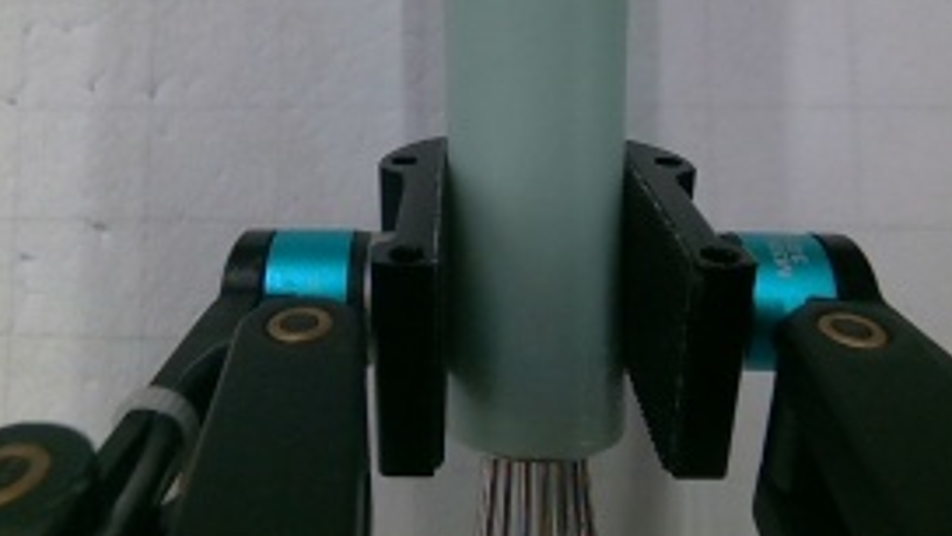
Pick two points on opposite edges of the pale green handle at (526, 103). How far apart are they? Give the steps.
Physical span ≈ 2.0 cm
Edges: (449, 103), (621, 103)
Span in pixels = 621 - 449 = 172 px
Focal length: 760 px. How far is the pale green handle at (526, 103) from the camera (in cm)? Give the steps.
Depth = focal length * physical span / span in pixels = 760 * 2.0 / 172 = 8.8 cm
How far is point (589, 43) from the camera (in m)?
0.084
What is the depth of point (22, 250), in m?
0.133
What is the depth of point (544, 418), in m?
0.083
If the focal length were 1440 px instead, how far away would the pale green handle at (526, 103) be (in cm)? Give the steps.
Depth = focal length * physical span / span in pixels = 1440 * 2.0 / 172 = 16.7 cm
